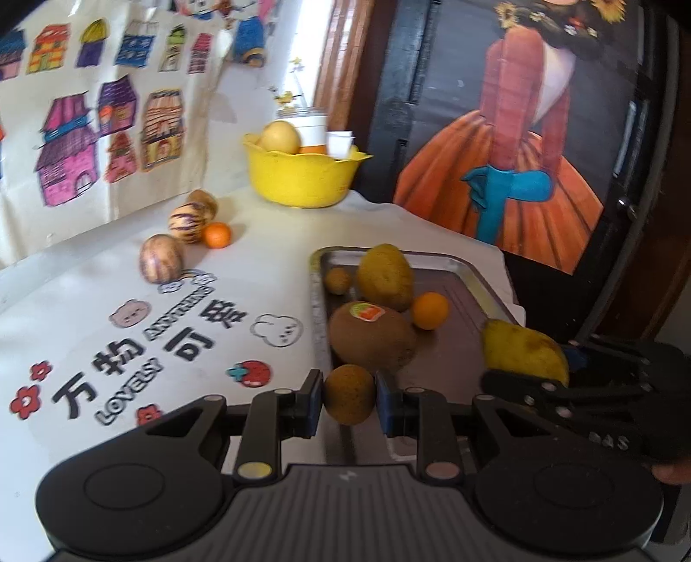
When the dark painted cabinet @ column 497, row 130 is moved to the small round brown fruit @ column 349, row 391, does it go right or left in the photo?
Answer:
Left
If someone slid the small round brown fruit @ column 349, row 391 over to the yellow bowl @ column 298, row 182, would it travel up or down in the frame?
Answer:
Up
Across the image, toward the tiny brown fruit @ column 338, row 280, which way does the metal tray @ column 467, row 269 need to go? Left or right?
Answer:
Left
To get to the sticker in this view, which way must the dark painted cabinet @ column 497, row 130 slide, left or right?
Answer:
Left
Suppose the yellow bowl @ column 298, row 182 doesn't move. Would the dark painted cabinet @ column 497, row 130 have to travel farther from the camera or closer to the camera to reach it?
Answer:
Closer
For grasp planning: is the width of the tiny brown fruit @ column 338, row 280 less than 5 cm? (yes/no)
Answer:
Yes
